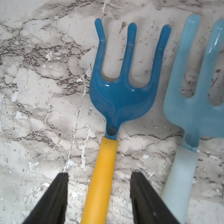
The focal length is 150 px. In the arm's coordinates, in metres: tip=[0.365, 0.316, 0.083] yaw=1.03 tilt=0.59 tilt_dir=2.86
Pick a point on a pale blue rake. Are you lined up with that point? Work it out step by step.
Pale blue rake: pixel (205, 94)
Spot straight below the gripper: (105, 158)
Error right in the picture ≈ 0.096 m
Error up in the picture ≈ 0.059 m
Picture right, in the arm's axes = (cos(yaw), sin(yaw)) = (cos(1.03), sin(1.03)) = (0.515, 0.857)
Picture up, in the arm's axes = (-sin(yaw), cos(yaw)) = (-0.857, 0.515)
Move = error right * picture right + error up * picture up = 0.096 * (0.515, 0.857) + 0.059 * (-0.857, 0.515) = (-0.001, 0.113) m
New position = tip + move = (0.365, 0.316) + (-0.001, 0.113) = (0.364, 0.429) m
Length of the move = sqrt((-0.001)^2 + 0.113^2) = 0.113 m
Lined up (within 0.02 m)? 0.113 >= 0.02, so no
